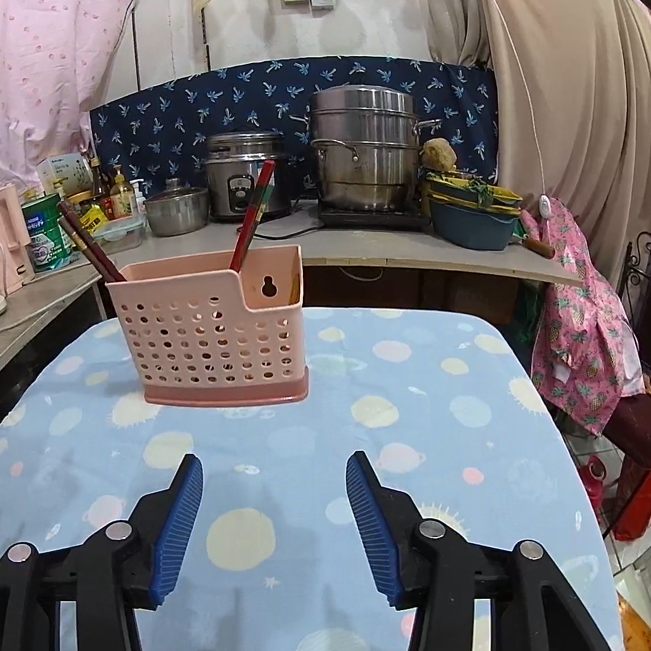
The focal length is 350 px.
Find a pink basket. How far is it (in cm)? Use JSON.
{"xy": [214, 336], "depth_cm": 31.9}
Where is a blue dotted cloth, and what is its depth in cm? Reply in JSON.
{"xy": [277, 630], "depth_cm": 18.2}
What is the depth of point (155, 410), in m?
0.37
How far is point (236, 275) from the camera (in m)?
0.28
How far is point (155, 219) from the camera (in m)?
0.85
